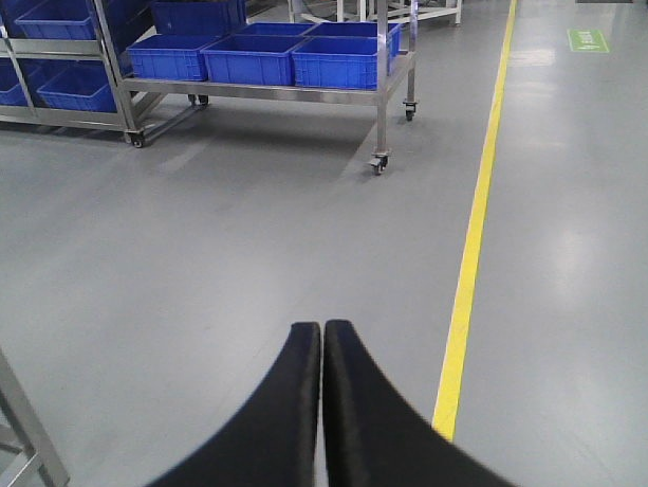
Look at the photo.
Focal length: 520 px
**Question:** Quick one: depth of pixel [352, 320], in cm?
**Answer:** The camera is 166.0cm from pixel [352, 320].

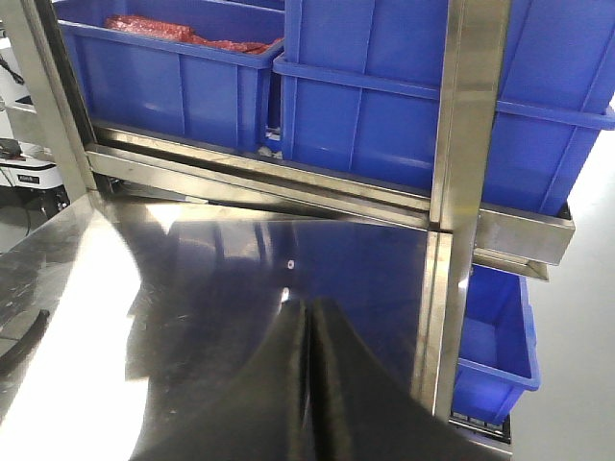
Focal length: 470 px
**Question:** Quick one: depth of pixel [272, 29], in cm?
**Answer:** The camera is 99.7cm from pixel [272, 29].

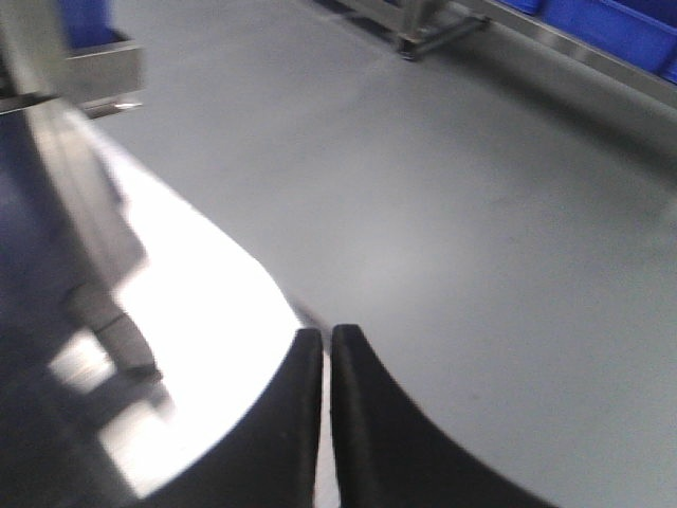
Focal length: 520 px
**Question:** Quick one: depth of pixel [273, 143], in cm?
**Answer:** The camera is 188.7cm from pixel [273, 143].

